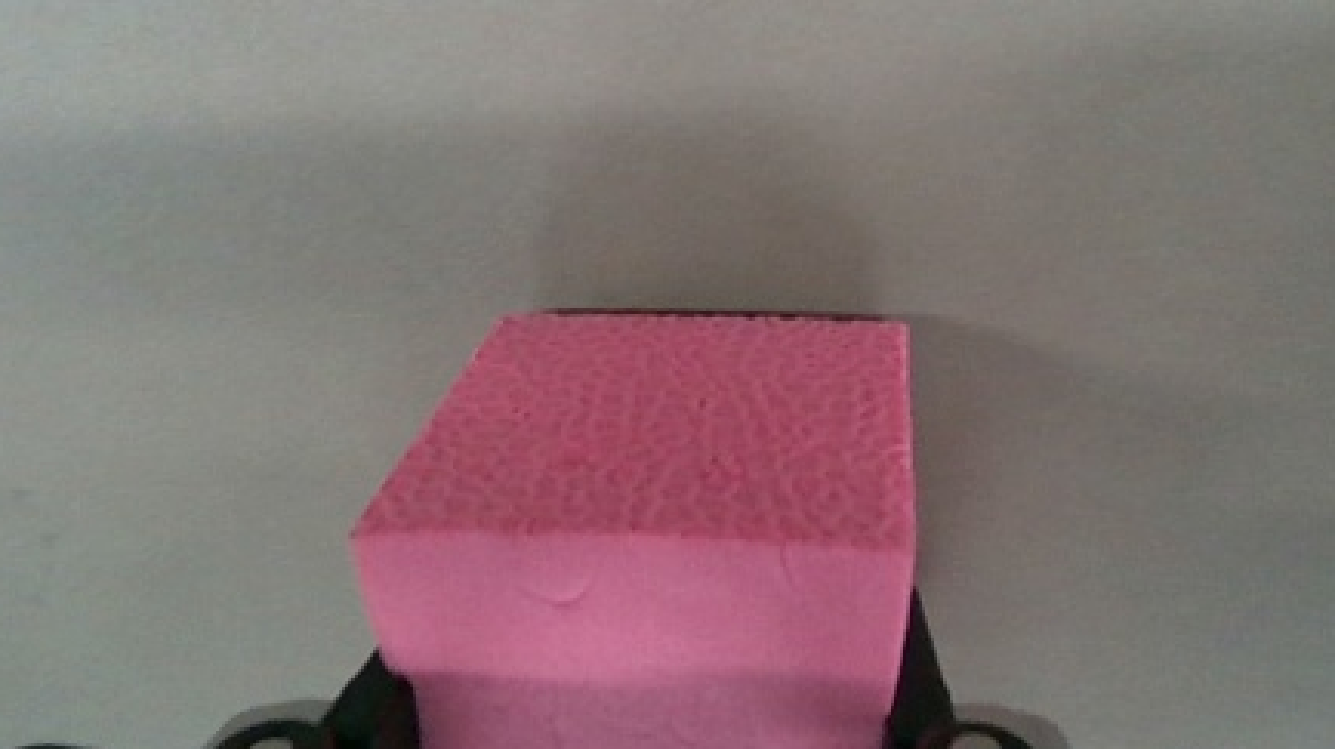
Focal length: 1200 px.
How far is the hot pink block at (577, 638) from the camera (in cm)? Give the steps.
Real size ~ 5.5 cm
Edges: (377, 638), (901, 638)
Size in pixels = 901 - 377 = 524 px
Depth = focal length * real size / size in pixels = 1200 * 5.5 / 524 = 12.6 cm
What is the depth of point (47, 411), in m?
0.195
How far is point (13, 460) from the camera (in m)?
0.199
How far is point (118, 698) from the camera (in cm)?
20.9
